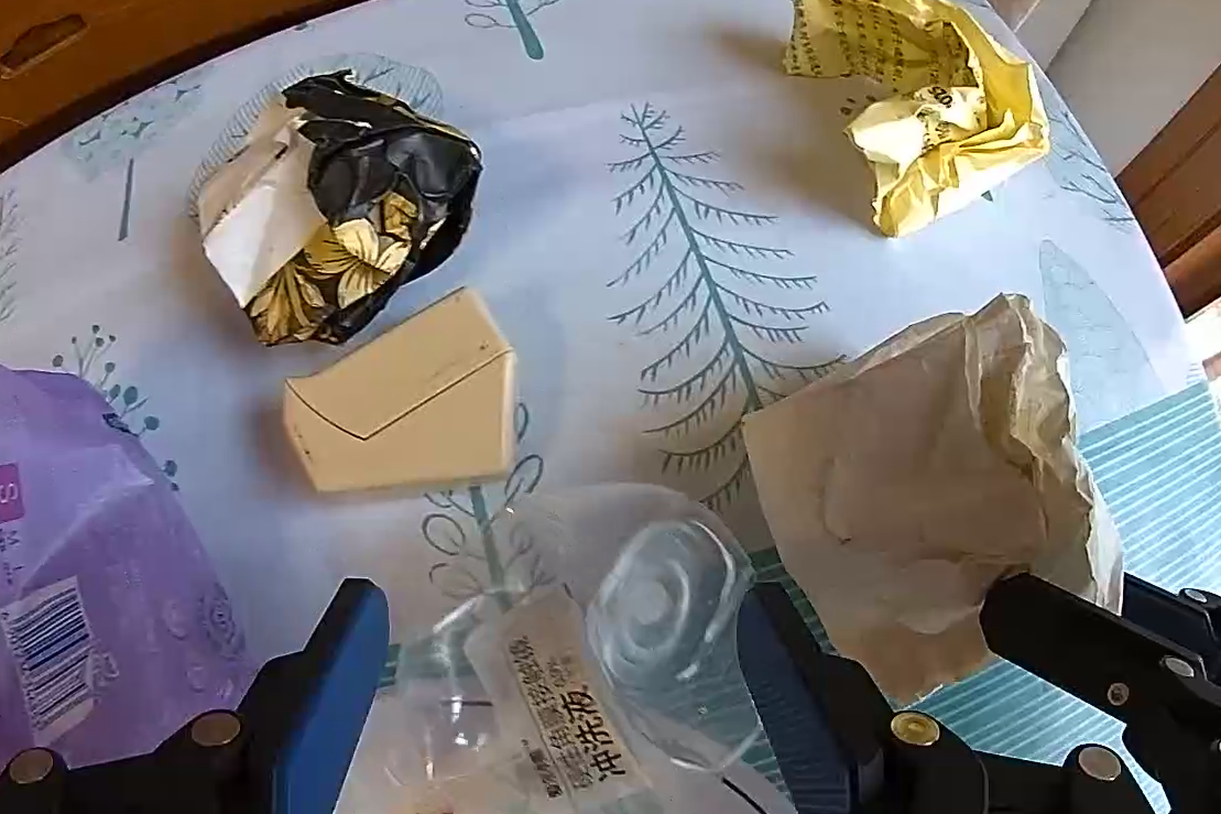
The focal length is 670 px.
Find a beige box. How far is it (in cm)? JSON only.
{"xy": [410, 401], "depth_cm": 16.3}
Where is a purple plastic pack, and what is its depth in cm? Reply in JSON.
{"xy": [24, 544], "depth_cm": 11.4}
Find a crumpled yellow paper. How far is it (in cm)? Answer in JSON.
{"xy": [927, 104], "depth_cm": 15.8}
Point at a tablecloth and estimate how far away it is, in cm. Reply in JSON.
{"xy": [641, 38], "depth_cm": 22.1}
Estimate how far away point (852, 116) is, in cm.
20.7
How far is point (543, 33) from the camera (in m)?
0.224
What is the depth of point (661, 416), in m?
0.183
